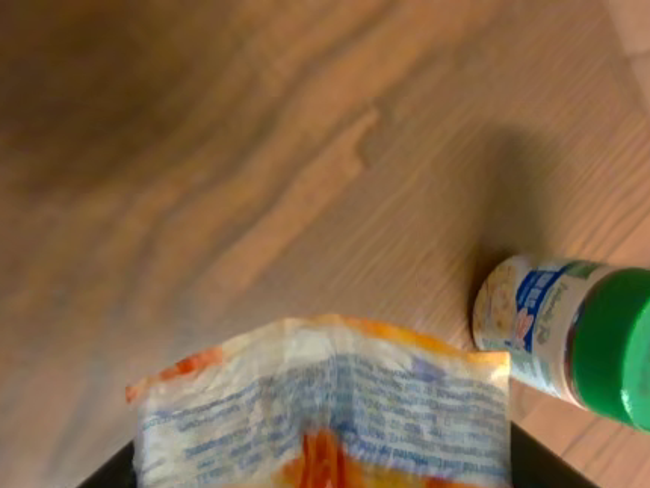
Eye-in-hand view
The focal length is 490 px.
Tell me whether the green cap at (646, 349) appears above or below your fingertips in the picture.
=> Above
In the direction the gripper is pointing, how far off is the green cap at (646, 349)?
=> Approximately 3.8 inches
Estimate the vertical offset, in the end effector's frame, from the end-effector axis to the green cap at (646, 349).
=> 1.6 inches down
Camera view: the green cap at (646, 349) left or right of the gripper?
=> Right
